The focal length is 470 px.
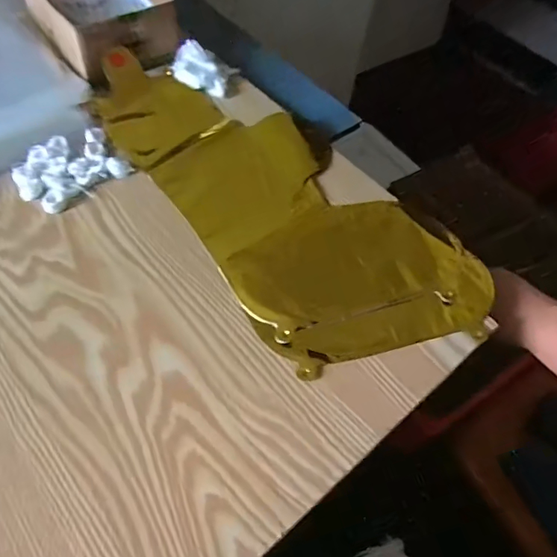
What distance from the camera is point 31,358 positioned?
0.369 metres

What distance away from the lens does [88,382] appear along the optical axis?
362 millimetres

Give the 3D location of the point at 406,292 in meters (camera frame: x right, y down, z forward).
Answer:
(0.115, 0.012, 0.420)

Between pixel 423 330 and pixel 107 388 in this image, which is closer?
pixel 107 388

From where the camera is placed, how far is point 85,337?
383 mm

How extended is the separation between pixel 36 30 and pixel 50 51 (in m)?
0.044

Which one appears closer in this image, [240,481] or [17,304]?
[240,481]

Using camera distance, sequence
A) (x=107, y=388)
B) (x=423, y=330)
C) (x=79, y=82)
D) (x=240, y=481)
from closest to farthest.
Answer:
(x=240, y=481) → (x=107, y=388) → (x=423, y=330) → (x=79, y=82)

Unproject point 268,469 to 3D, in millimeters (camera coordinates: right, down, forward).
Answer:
(-7, 136, 333)

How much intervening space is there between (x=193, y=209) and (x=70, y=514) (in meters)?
0.274

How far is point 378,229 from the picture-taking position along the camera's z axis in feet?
1.482

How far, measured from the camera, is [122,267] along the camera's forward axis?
0.423 meters

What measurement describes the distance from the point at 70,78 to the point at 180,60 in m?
0.131

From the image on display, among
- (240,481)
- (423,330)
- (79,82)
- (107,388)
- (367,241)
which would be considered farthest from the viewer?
(79,82)

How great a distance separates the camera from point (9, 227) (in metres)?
0.440

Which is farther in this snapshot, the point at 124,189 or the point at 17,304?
the point at 124,189

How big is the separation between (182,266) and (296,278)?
0.342 ft

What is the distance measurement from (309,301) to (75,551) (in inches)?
9.69

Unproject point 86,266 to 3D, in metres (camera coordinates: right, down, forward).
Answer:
(-0.172, -0.010, 0.420)

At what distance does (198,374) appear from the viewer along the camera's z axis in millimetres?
368

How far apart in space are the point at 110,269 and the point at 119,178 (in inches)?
4.34

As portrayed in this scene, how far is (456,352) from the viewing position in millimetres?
390

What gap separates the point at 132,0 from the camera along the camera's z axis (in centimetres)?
60.5
